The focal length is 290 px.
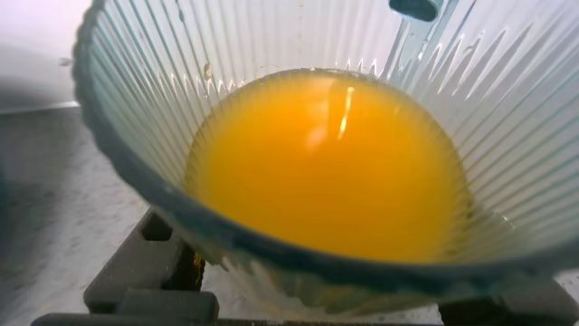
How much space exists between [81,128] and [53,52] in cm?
5.6

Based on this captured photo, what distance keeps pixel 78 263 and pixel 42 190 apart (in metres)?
0.065

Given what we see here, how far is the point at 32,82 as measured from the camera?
0.225 metres

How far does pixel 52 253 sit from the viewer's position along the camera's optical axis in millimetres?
173

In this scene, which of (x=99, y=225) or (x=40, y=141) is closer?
(x=99, y=225)

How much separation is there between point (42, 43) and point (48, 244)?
0.140 meters

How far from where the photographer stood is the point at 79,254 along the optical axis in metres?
0.174

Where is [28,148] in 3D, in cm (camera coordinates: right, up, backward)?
(-19.3, 1.3, -21.7)

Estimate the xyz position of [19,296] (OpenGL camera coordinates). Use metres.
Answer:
(-0.146, -0.071, -0.159)

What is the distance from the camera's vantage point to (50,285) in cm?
16.3

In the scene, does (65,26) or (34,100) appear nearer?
(65,26)

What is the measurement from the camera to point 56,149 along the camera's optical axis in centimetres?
21.7

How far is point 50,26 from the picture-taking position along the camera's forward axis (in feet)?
0.652

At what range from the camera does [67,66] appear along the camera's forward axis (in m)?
0.219

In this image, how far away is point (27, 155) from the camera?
0.213 metres

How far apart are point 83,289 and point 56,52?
6.68 inches

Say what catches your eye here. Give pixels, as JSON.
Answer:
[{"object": "liquid", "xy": [330, 163]}, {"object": "cup", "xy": [136, 127]}]
